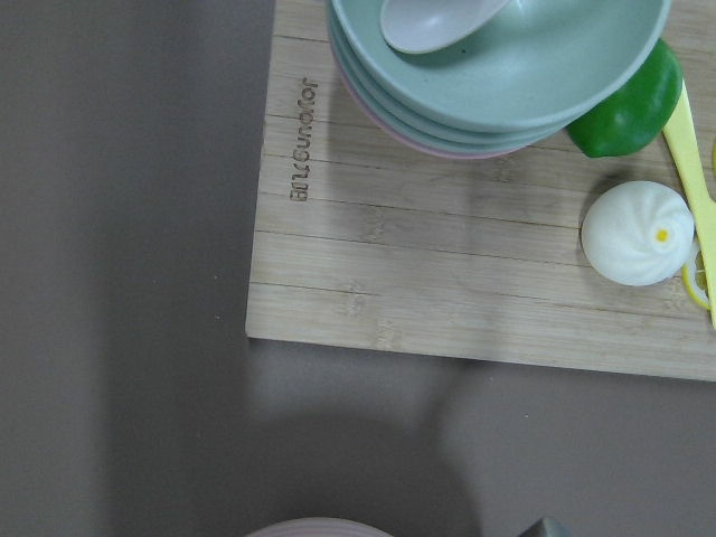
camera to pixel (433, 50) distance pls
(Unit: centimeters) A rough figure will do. about 23 centimeters
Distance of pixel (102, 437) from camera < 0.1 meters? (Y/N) N
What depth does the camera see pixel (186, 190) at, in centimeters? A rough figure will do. about 32 centimeters
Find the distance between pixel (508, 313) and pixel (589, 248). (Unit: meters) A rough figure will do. about 0.06 meters
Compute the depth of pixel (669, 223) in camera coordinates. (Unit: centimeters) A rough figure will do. about 28 centimeters
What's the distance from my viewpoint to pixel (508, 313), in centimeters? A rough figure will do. about 31 centimeters
